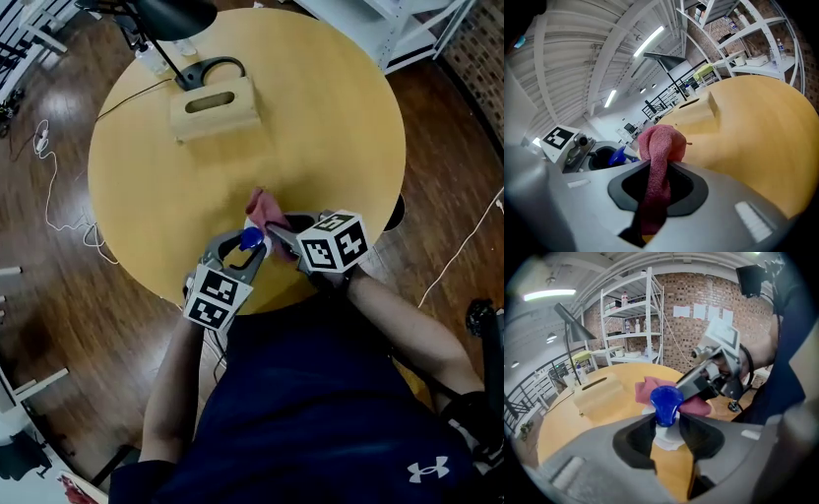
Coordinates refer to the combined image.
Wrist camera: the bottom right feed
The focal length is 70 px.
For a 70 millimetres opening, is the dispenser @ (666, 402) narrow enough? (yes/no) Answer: yes
